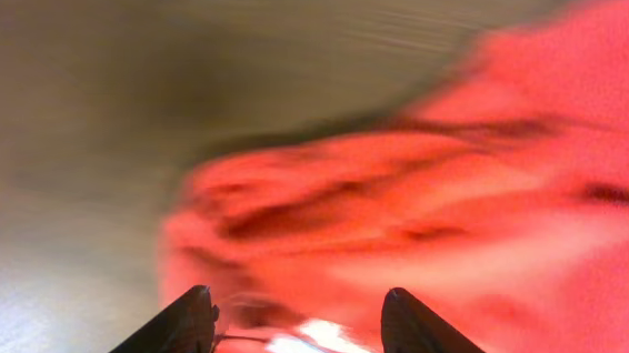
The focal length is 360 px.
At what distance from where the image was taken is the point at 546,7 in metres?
0.28

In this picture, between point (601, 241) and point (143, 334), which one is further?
point (601, 241)

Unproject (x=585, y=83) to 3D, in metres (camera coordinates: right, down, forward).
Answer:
(0.195, -0.067, 0.267)

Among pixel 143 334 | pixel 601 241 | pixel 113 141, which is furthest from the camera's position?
pixel 113 141

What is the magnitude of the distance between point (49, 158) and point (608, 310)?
1.393 ft

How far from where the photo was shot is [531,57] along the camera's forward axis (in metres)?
0.27

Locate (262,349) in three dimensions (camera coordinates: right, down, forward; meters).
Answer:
(-0.035, 0.116, 0.241)

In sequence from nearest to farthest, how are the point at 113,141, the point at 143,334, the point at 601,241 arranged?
the point at 143,334, the point at 601,241, the point at 113,141

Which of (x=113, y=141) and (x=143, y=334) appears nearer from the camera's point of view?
(x=143, y=334)

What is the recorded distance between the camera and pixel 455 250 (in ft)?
0.83

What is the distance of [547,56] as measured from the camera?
274 millimetres

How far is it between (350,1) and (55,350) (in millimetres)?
354

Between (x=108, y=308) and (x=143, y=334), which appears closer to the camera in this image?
(x=143, y=334)

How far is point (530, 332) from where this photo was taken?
9.56 inches

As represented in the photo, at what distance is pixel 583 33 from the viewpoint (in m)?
0.28

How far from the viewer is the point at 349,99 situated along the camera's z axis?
0.914 ft

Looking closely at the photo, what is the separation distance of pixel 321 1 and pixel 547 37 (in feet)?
0.57

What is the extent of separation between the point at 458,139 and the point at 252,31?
18.3 cm

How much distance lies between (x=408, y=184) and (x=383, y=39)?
117mm

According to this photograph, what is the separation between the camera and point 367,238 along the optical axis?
0.26 metres

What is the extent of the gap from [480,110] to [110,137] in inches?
11.41

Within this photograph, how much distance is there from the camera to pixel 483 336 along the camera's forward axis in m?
0.24

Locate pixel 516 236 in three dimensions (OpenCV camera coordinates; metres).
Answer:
(0.137, 0.041, 0.252)
